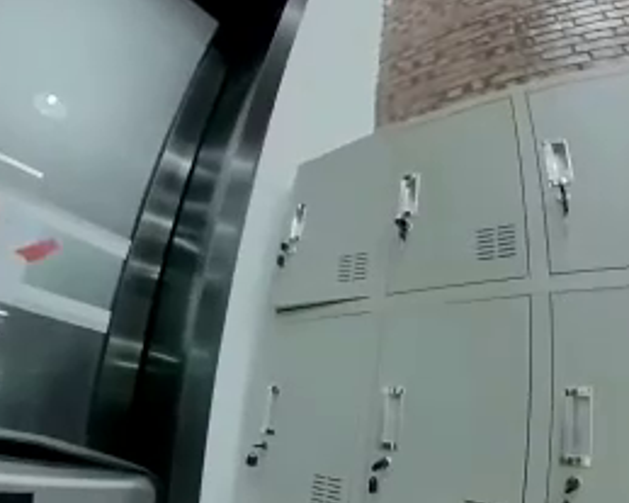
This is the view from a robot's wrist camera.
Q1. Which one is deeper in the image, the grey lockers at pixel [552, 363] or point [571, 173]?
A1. Point [571, 173], it's more distant.

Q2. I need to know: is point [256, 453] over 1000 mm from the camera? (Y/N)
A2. N

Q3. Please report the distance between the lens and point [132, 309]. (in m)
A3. I'd estimate 0.87 m.

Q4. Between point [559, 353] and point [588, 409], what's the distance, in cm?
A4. Straight line: 9 cm.

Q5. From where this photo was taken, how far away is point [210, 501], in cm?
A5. 64 cm from the camera.

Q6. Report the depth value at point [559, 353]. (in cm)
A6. It's 44 cm away.

